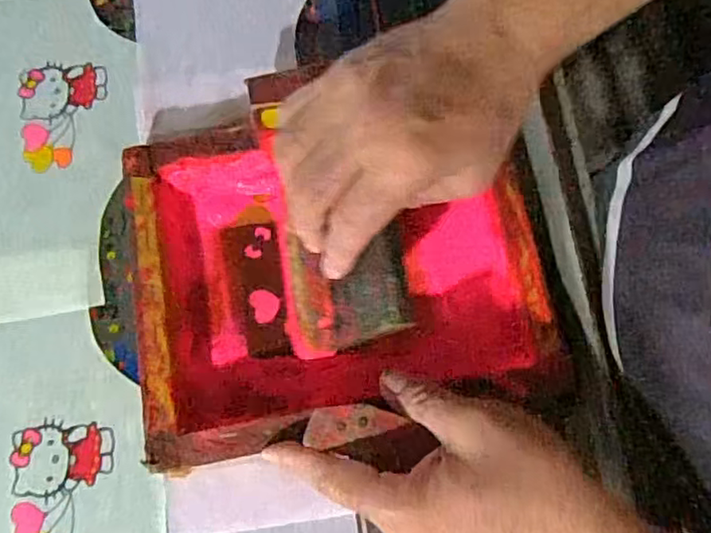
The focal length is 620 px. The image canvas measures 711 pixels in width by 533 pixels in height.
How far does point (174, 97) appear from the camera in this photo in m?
0.445

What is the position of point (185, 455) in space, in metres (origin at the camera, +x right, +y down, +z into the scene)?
(-0.096, 0.106, 0.345)

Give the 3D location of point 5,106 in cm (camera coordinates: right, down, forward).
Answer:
(-25.3, -11.6, 43.8)

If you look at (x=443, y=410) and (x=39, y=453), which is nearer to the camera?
(x=443, y=410)

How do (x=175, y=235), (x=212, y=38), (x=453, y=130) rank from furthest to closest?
(x=212, y=38) > (x=175, y=235) > (x=453, y=130)

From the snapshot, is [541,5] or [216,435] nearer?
[541,5]

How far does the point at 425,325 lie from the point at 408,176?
13.5 centimetres

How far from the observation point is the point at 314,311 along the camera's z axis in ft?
1.210

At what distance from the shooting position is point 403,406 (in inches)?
13.37

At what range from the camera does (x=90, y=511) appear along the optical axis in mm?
372

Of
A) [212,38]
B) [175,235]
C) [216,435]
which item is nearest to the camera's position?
[216,435]

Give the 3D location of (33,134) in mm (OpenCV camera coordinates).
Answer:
(-228, -94, 432)

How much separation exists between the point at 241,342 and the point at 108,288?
0.097 m

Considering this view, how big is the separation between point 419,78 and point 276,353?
0.651 ft

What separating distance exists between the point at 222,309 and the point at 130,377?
72 millimetres

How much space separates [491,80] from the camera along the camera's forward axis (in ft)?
0.990

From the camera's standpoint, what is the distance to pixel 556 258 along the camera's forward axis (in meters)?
0.395

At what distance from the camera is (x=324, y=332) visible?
362mm

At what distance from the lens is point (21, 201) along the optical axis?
0.420 metres

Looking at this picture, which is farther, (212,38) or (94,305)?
(212,38)

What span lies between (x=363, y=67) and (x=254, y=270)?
0.163 m

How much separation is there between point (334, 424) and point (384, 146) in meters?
0.151

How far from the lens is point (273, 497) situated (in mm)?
382
